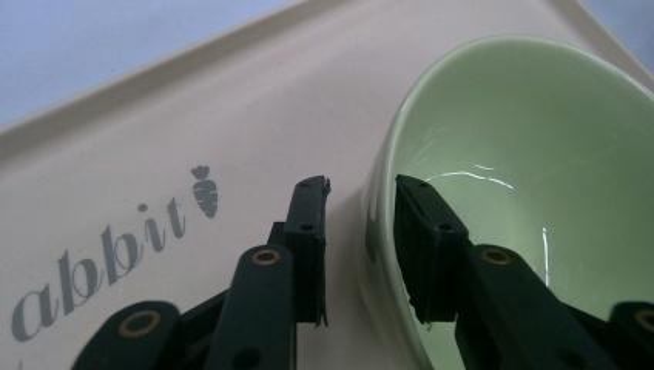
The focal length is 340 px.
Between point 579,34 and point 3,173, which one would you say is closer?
point 3,173

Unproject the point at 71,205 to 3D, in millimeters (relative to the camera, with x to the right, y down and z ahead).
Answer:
(-84, 7, 109)

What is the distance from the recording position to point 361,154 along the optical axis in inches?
5.75

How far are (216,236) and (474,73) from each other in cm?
10.3

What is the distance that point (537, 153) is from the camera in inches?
5.32

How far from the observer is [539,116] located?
0.12 metres

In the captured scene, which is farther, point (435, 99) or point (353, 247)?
point (353, 247)

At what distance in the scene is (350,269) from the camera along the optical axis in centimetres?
12.9

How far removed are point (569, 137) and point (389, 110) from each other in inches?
2.86

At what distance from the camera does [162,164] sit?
0.12 metres

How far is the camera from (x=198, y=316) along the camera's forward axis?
0.07 metres

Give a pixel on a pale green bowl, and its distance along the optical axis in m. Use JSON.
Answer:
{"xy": [523, 139], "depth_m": 0.134}

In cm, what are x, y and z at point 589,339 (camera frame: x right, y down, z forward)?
(3.8, 2.3, 4.9)

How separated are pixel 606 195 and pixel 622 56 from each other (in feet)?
0.47

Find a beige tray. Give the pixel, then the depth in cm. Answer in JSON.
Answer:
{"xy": [155, 139], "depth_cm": 12.3}

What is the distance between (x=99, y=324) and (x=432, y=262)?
10.1cm

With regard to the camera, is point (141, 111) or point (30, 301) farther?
point (141, 111)

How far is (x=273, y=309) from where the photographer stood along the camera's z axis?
2.24 inches

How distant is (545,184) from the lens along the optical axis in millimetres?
136
